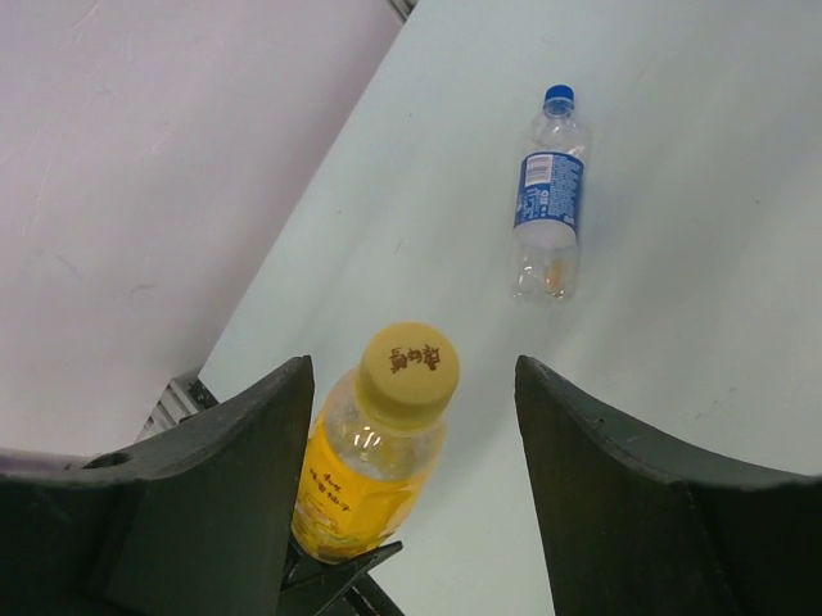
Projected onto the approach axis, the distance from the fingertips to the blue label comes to 0.318m.
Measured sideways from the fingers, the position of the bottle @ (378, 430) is 0.011m to the left.
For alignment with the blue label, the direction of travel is right.
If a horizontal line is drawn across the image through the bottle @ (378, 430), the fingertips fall above it.
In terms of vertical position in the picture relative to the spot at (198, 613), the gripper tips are further up.
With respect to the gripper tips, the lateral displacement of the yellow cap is 0.002m to the left.
